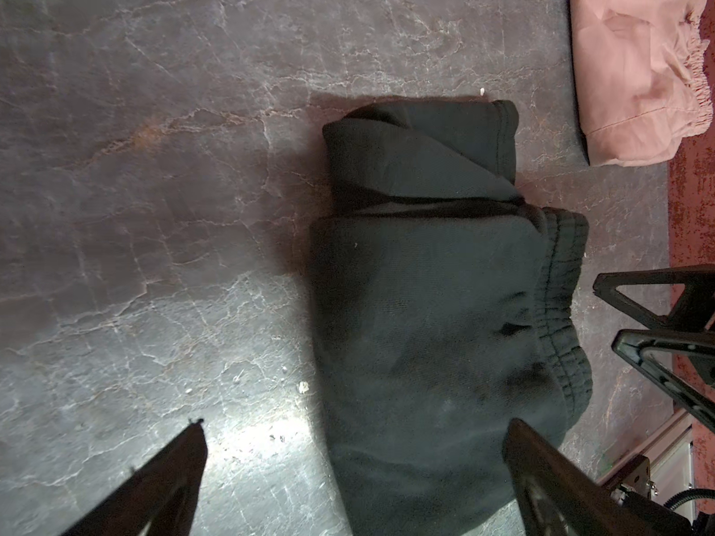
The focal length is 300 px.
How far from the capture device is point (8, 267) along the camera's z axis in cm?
13.3

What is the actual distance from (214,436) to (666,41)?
0.63m

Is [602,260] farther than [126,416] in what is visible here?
Yes

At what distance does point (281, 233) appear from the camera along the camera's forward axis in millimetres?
192

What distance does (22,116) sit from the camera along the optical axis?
0.14 m

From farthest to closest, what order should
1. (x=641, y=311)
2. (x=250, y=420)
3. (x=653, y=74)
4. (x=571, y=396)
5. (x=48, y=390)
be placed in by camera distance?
(x=653, y=74)
(x=641, y=311)
(x=571, y=396)
(x=250, y=420)
(x=48, y=390)

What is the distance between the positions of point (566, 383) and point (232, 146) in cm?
27.2

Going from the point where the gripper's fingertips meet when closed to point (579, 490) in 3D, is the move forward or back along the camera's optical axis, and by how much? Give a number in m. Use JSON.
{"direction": "back", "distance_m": 0.027}

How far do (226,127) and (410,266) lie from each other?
0.428 ft

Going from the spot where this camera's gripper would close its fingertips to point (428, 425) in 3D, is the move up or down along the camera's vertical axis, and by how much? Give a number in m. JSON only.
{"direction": "down", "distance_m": 0.035}

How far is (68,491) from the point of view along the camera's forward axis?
0.469 ft

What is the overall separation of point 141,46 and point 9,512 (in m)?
0.21

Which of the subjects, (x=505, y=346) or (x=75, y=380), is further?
(x=505, y=346)

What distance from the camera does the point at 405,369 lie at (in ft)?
0.56

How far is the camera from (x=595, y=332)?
387 mm

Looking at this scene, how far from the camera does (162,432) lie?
16.1 centimetres

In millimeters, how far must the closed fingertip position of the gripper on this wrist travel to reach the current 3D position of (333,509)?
157

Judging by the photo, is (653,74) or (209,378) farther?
(653,74)

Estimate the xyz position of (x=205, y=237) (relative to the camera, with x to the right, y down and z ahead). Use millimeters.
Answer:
(-86, -16, 171)

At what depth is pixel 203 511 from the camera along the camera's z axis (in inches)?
6.73

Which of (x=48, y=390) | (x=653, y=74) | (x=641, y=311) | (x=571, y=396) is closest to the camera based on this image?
(x=48, y=390)

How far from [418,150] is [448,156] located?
24 millimetres

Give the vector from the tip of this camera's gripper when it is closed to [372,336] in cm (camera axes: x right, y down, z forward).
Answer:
(0.9, -1.7, 6.5)

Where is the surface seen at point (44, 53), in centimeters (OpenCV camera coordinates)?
(-14.5, -9.3, 13.8)

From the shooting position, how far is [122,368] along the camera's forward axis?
0.501 feet

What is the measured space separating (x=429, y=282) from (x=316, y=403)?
0.355 feet

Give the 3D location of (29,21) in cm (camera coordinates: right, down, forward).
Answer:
(-14.9, -10.5, 13.5)
